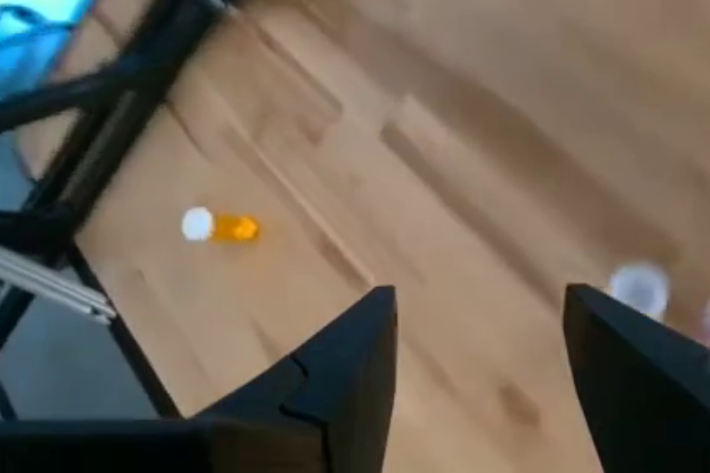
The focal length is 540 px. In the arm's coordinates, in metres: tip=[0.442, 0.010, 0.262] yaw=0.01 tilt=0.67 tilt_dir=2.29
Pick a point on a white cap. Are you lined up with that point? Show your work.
White cap: pixel (639, 285)
Spot straight below the gripper: (644, 294)
Error right in the picture ≈ 0.005 m
Error up in the picture ≈ 0.005 m
Picture right, in the arm's axes = (cos(yaw), sin(yaw)) = (cos(0.01), sin(0.01)) = (1.000, 0.010)
Picture up, in the arm's axes = (-sin(yaw), cos(yaw)) = (-0.010, 1.000)
Move = error right * picture right + error up * picture up = 0.005 * (1.000, 0.010) + 0.005 * (-0.010, 1.000) = (0.005, 0.005) m
New position = tip + move = (0.442, 0.010) + (0.005, 0.005) = (0.447, 0.015) m
Distance to move = sqrt(0.005^2 + 0.005^2) = 0.007 m
Lined up (within 0.02 m)? 0.007 < 0.02, so yes
